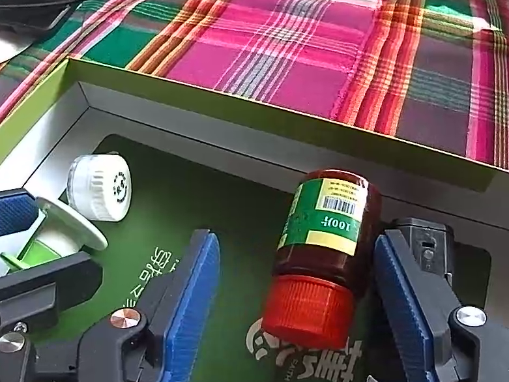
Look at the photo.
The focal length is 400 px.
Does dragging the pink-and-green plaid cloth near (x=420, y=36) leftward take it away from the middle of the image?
no
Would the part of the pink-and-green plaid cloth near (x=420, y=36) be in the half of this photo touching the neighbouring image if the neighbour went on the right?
yes
